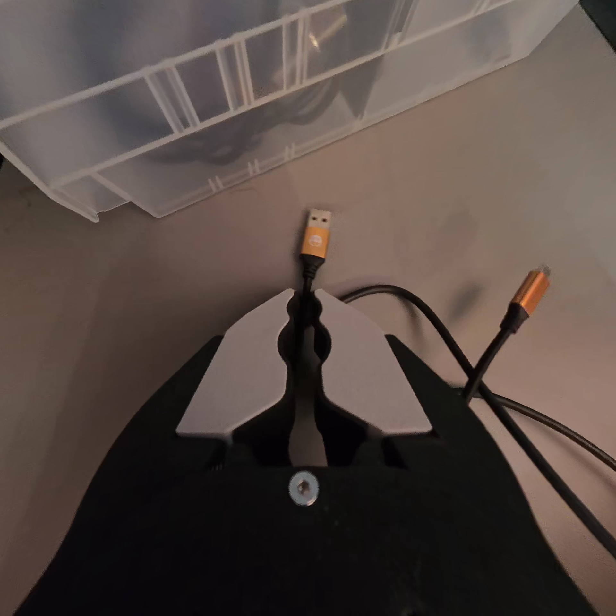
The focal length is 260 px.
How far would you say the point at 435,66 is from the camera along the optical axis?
0.139m

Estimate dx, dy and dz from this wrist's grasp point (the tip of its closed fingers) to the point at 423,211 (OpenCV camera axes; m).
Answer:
(0.072, -0.053, 0.013)

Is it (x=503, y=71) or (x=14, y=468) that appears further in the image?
(x=503, y=71)

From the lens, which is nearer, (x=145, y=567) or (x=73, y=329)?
(x=145, y=567)

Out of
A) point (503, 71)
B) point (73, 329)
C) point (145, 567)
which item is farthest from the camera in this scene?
point (503, 71)

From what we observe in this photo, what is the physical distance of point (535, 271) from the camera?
0.126 meters

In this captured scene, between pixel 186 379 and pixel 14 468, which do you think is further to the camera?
pixel 14 468

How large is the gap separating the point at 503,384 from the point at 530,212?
0.108 m

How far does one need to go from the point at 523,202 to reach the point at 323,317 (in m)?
0.156

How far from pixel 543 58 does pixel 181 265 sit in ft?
0.907

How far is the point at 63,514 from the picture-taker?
0.417 feet

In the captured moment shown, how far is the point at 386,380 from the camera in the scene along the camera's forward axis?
7.8cm

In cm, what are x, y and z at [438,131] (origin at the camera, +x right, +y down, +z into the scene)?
(8.4, -11.4, 16.7)

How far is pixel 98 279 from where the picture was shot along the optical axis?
0.143 metres

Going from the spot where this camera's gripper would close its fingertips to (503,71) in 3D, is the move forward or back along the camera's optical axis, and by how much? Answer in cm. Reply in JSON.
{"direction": "forward", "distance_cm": 2.9}

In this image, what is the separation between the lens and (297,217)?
15.4cm

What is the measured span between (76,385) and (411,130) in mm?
245

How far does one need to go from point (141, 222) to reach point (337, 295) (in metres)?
0.120

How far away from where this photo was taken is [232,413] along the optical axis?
0.225 feet

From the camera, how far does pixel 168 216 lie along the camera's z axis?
15.0cm

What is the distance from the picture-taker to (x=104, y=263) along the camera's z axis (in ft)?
0.474

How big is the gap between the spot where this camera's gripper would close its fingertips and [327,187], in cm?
6.9

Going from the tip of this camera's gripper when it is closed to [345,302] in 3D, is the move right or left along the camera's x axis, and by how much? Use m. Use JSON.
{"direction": "right", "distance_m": 0.023}

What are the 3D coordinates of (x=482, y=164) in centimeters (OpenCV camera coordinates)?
(11.1, -9.1, 16.4)

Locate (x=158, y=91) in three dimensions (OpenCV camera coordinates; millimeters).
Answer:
(-48, -69, 82)

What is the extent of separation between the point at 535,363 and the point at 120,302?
0.236 meters

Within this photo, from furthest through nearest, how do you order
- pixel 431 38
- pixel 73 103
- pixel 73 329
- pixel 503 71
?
pixel 503 71 → pixel 73 329 → pixel 431 38 → pixel 73 103
